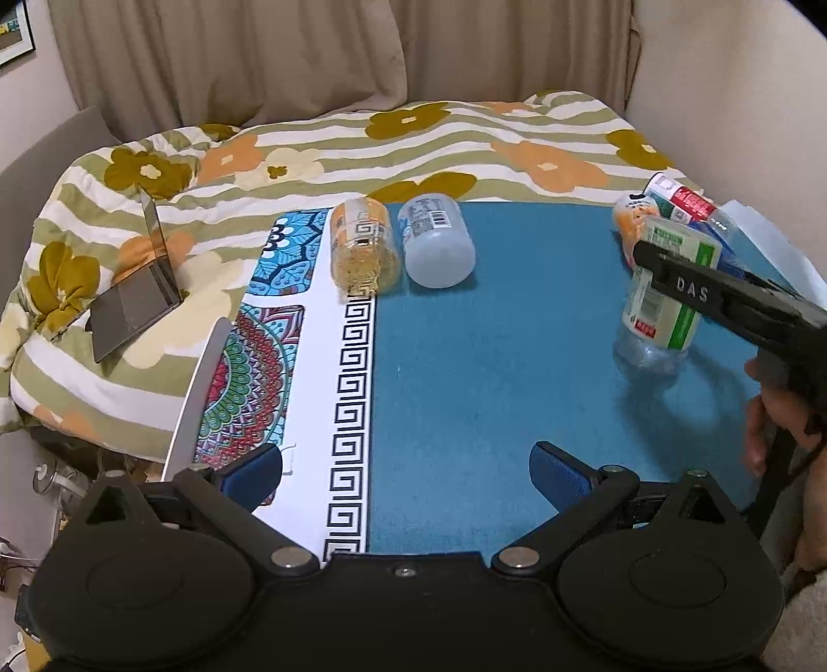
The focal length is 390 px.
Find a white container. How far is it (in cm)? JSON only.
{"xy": [440, 257], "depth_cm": 30.2}
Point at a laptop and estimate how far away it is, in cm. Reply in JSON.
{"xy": [133, 304], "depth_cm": 63.6}
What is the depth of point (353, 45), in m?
0.979
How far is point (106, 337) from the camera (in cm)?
57.7
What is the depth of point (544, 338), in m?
0.294
